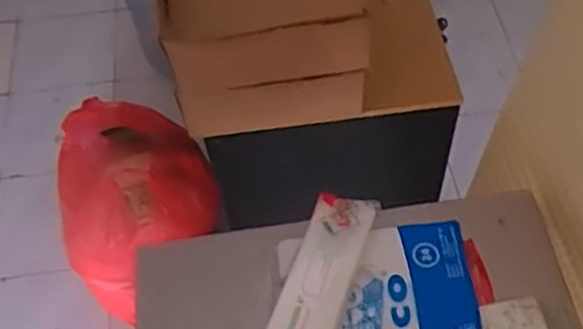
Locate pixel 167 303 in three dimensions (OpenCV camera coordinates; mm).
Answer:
(-139, 157, 783)

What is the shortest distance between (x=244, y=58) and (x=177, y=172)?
2.058 ft

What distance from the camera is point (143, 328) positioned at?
771 millimetres

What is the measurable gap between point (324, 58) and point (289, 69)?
0.160 ft

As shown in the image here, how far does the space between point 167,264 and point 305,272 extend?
163mm

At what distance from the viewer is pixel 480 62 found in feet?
6.99

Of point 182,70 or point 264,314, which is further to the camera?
point 182,70

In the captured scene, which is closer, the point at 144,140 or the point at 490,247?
the point at 490,247

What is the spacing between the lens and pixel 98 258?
1380 millimetres

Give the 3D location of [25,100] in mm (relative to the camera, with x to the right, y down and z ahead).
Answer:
(-722, -176, 1942)

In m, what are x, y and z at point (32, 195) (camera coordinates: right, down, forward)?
(-0.667, 0.082, 1.839)

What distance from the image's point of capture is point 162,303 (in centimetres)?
78.3

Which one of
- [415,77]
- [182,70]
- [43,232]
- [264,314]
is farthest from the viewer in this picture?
[43,232]

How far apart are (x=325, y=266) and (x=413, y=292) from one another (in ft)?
0.34

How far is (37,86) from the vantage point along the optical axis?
1959 mm

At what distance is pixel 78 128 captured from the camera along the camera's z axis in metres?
1.44

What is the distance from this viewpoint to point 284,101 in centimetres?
94.4

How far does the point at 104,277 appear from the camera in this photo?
1.42m

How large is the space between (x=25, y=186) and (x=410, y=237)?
135.2cm

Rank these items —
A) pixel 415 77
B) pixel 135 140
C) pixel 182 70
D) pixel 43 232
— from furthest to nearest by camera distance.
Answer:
pixel 43 232
pixel 135 140
pixel 415 77
pixel 182 70

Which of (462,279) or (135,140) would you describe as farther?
(135,140)

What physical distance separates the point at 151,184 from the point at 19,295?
21.71 inches

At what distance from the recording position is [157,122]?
1524 millimetres
